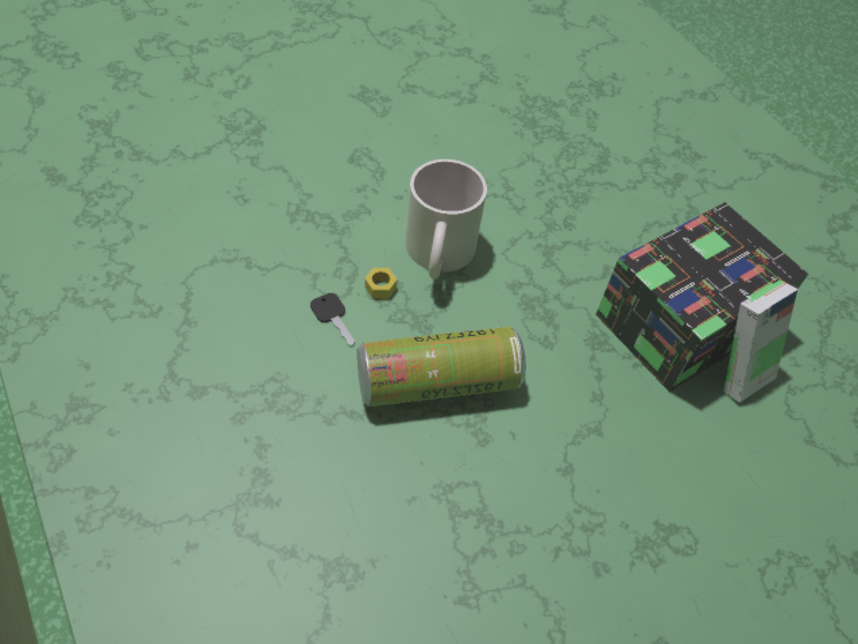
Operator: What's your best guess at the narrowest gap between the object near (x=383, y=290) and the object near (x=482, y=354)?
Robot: 69 millimeters.
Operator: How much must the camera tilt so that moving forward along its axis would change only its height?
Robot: 37°.
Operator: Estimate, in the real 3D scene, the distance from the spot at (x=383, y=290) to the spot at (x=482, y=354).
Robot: 129 millimeters.
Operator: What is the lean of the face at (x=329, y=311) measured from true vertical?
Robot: 89°.
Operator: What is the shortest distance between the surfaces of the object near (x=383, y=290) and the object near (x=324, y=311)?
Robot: 28 millimeters.
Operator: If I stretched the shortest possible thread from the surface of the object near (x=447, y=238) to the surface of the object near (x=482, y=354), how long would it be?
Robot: 62 millimeters.
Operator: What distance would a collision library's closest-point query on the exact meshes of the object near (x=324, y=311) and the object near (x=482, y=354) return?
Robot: 26 millimeters.
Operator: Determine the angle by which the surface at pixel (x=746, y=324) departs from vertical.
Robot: 0°.
